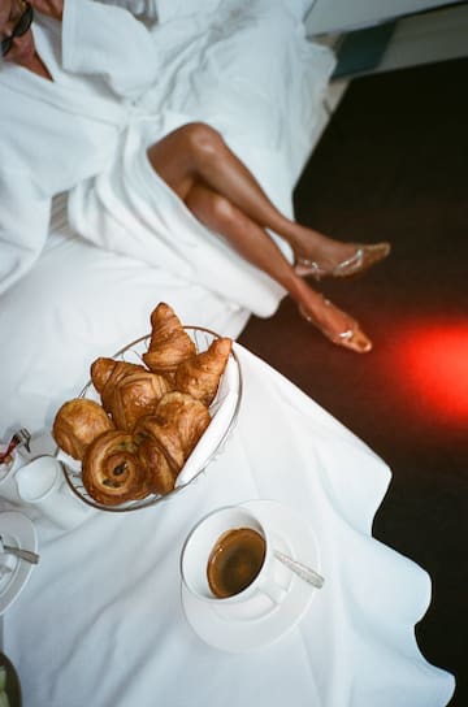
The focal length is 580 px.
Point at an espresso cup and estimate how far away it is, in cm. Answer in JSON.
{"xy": [230, 559], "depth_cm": 57.8}
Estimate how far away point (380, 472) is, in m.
0.699
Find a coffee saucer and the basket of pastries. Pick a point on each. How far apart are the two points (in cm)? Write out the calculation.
Coffee saucer: at (260, 607), depth ≈ 57.3 cm
Basket of pastries: at (148, 415), depth ≈ 61.0 cm
Gap across the image ≈ 21.9 cm
Depth gap = 61.0 - 57.3 = 3.7 cm
Total distance = √(gap across the image² + depth gap²) = √(21.9² + 3.7²) = 22.2 cm
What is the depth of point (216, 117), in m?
1.362
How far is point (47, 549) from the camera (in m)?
0.715
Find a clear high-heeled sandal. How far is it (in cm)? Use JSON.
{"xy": [347, 264], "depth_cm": 141.1}
